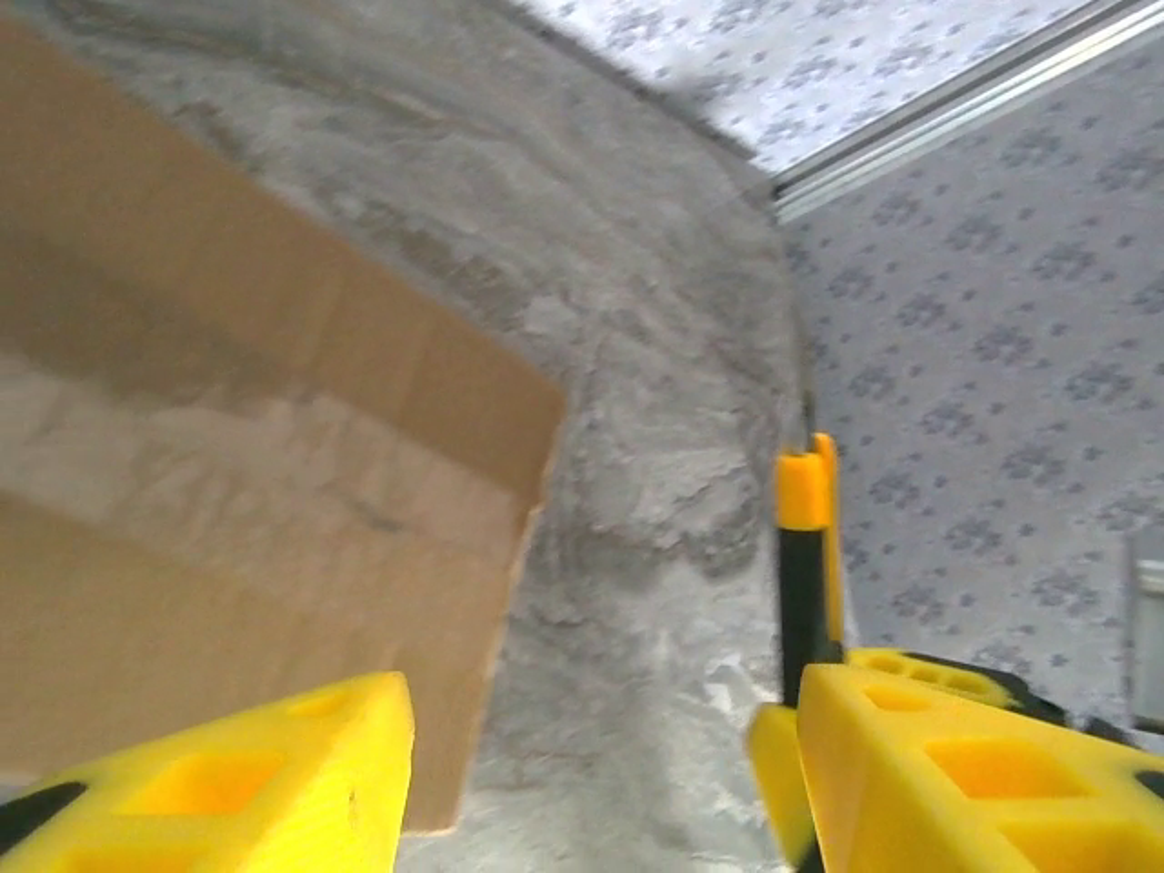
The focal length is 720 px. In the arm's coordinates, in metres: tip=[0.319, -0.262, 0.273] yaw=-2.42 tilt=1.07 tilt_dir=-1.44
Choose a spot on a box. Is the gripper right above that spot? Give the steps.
Box: pixel (273, 464)
Spot straight below the gripper: (107, 709)
Error right in the picture ~ -0.016 m (as if seen from straight overhead; perspective puts the point's pixel right of the landing spot)
Error up in the picture ~ 0.051 m
Picture right, in the arm's axes = (cos(yaw), sin(yaw)) = (cos(-2.42), sin(-2.42)) = (-0.751, -0.661)
Picture up, in the arm's axes = (-sin(yaw), cos(yaw)) = (0.661, -0.751)
Move = error right * picture right + error up * picture up = -0.016 * (-0.751, -0.661) + 0.051 * (0.661, -0.751) = (0.046, -0.028) m
New position = tip + move = (0.319, -0.262) + (0.046, -0.028) = (0.365, -0.290) m
Distance to move = sqrt(0.046**2 + (-0.028)**2) = 0.054 m
Lined up (within 0.02 m)? 0.054 >= 0.02, so no
